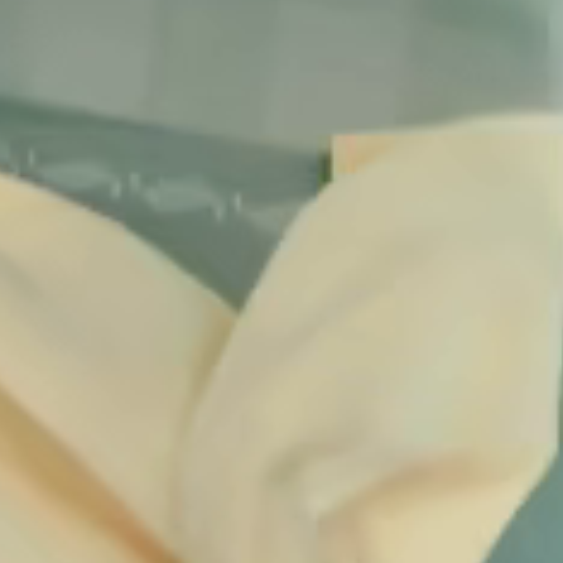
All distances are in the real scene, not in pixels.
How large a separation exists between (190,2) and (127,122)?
0.042 m

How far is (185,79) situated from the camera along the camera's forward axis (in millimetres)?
359

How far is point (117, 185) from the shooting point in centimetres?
36.8

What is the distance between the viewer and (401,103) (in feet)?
1.139

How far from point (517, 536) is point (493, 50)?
0.501 feet

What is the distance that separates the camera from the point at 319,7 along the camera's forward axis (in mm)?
348

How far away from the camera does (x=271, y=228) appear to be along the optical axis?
36.0 cm

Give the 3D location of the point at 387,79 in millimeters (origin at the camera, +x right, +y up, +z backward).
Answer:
(32, 61, -347)

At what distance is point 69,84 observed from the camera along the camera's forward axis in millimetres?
366

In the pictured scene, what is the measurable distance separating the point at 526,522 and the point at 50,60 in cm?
21.5

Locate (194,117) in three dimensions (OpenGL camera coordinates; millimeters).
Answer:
(-28, 51, -360)

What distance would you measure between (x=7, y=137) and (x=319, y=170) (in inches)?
4.15

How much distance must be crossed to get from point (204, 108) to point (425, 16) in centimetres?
7.3

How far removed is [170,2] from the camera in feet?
1.168

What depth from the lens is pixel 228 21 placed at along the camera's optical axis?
353 mm

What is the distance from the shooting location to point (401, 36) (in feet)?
1.130

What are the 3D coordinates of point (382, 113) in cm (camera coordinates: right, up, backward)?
(3.1, 5.1, -34.9)
